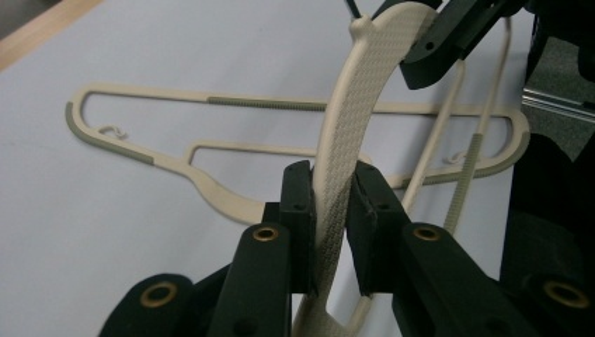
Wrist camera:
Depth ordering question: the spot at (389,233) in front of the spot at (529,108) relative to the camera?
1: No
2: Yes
2
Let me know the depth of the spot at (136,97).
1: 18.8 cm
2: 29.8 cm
2
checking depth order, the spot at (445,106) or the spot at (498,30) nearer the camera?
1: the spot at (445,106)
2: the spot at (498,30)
1
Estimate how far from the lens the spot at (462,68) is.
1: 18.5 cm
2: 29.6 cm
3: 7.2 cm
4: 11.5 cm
2
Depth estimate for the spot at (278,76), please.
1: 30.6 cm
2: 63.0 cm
1
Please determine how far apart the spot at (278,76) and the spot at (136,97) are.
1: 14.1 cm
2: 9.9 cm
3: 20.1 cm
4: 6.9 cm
1
